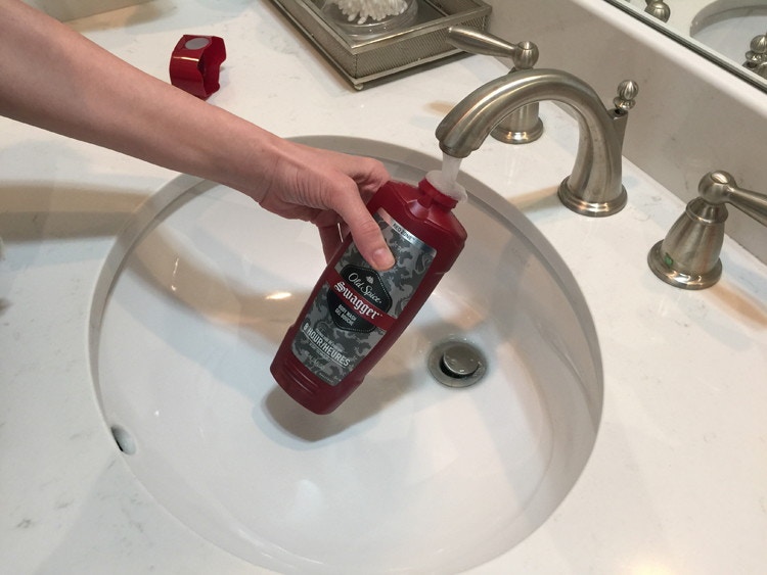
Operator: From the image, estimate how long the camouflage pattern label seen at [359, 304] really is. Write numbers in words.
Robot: Five inches.
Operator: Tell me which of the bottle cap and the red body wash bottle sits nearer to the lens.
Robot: The red body wash bottle.
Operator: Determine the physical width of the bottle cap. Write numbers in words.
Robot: Two inches.
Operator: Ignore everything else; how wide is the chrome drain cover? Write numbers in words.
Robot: Two inches.
